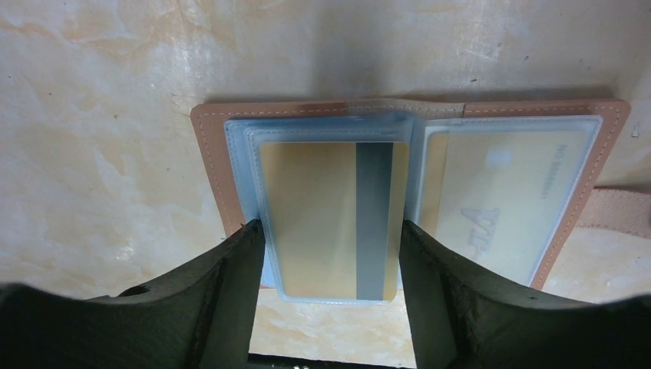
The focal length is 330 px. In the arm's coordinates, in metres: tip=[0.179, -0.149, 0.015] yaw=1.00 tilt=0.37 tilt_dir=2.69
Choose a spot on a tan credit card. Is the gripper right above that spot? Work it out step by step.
Tan credit card: at (500, 174)
Where the gripper would land: (330, 227)
Error right in the image ≈ 0.070 m
Error up in the image ≈ 0.027 m
Image right, in the arm's axes = (cos(yaw), sin(yaw)) = (cos(1.00), sin(1.00)) = (0.540, 0.841)
Image up, in the arm's axes = (-sin(yaw), cos(yaw)) = (-0.841, 0.540)
Move = error right × image right + error up × image up = 0.070 × (0.540, 0.841) + 0.027 × (-0.841, 0.540) = (0.015, 0.073) m
Target = tip + move = (0.179, -0.149) + (0.015, 0.073) = (0.194, -0.076) m
Length of the move = √(0.015² + 0.073²) = 0.075 m
Lined up (within 0.02 m)? 0.075 ≥ 0.02, so no
